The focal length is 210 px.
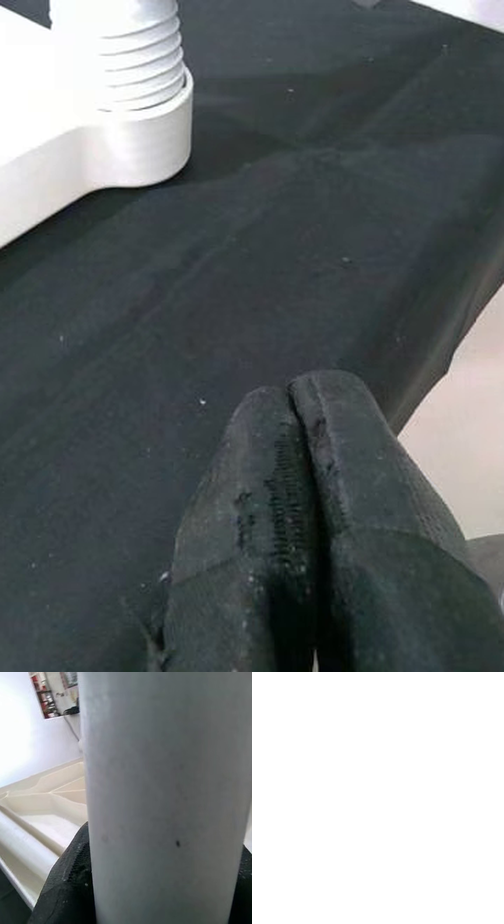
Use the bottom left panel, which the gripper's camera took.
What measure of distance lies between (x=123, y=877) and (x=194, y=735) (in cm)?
3.8

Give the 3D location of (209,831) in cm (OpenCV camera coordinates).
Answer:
(2.1, 0.8, 5.2)

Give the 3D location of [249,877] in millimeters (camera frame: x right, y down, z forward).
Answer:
(36, 23, 60)

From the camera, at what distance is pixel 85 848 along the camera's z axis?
67 mm

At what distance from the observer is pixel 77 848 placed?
68 mm

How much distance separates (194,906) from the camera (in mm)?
54

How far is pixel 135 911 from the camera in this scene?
0.055m

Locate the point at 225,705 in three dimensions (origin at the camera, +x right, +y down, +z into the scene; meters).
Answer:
(0.021, -0.020, 0.045)

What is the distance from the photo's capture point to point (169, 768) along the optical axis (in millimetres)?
48

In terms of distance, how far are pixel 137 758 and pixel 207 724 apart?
1.7cm

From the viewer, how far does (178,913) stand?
0.054 m

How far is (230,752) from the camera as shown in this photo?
4.8 cm

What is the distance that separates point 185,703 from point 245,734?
17mm

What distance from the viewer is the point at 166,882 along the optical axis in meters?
0.053

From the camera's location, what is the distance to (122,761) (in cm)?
5.1
